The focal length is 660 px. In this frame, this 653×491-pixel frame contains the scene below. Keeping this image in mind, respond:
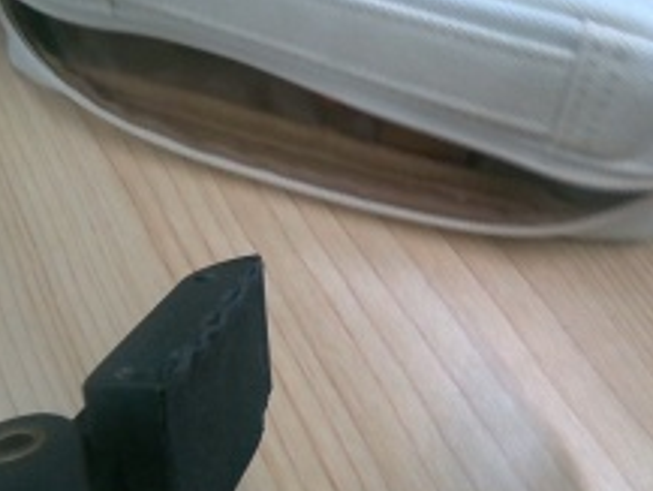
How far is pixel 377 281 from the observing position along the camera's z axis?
0.164 m

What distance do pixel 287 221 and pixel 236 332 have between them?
0.091 meters

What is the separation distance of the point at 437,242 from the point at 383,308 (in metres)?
0.023

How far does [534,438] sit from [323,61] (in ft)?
0.322

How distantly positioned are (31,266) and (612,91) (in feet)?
0.480

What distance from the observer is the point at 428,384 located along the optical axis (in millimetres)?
149

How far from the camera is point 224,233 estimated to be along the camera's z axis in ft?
0.578

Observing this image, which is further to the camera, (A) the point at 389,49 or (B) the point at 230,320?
(A) the point at 389,49

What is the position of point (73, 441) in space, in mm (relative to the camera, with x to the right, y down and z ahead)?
(-24, 19, 67)

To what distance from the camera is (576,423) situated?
0.140 m

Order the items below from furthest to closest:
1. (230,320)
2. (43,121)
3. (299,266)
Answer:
(43,121) → (299,266) → (230,320)

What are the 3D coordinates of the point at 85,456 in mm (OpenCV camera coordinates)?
(-24, 21, 69)

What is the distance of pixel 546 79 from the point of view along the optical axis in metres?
0.133

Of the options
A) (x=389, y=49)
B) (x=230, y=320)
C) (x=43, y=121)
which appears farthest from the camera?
(x=43, y=121)

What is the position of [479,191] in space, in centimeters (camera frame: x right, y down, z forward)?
(3.9, -1.4, 16.3)

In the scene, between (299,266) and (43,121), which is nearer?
(299,266)

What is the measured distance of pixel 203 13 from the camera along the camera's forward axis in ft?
0.520

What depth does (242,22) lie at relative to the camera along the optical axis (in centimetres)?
15.5

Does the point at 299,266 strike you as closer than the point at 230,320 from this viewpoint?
No

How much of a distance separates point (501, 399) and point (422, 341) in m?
0.023

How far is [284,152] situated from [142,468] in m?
0.118

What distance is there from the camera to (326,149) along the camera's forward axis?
0.573 feet

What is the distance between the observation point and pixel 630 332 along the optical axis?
5.86 inches
